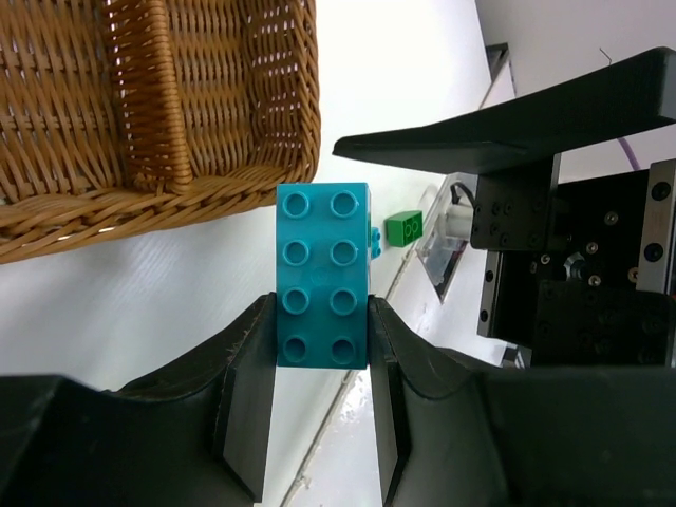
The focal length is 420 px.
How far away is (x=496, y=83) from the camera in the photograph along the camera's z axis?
651 millimetres

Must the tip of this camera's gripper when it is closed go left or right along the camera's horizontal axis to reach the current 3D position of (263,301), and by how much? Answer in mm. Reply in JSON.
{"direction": "left", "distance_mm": 19}

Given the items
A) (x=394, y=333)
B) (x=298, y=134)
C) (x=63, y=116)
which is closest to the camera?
(x=394, y=333)

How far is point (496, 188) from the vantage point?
0.198 m

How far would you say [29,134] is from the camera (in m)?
0.195

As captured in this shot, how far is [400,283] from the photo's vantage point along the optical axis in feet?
1.649

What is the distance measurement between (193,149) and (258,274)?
0.360 ft

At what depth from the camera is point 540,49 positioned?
63.9 centimetres

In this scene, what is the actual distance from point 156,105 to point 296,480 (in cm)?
35.7

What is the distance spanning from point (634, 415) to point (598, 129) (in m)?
0.130

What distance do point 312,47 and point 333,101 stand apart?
114 millimetres

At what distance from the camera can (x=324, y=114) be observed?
364 mm

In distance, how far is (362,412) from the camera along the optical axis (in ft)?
1.554

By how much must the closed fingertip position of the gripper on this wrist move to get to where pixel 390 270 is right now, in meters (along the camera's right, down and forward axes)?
(0.064, 0.001, 0.337)

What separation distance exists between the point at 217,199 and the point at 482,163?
0.135 metres

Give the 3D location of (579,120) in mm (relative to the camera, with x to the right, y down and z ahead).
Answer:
(80, -45, 138)

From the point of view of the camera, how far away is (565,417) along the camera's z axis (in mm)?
31

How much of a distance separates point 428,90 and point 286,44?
0.286 meters

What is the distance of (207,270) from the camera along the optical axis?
29.1 cm

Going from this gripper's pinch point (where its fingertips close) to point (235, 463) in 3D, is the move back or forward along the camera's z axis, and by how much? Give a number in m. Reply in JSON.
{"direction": "back", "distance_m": 0.067}

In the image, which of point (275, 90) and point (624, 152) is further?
point (624, 152)

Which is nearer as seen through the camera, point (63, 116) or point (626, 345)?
point (626, 345)

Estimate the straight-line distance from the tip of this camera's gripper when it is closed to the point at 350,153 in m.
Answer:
0.073

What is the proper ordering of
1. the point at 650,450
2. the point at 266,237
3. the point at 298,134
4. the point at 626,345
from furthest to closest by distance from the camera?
the point at 266,237
the point at 298,134
the point at 626,345
the point at 650,450

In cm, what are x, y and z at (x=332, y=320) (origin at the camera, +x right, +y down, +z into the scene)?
(-0.3, 2.3, 14.1)

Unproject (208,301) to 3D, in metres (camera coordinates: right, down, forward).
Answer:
(-0.095, 0.034, 0.295)

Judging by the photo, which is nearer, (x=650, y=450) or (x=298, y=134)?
(x=650, y=450)
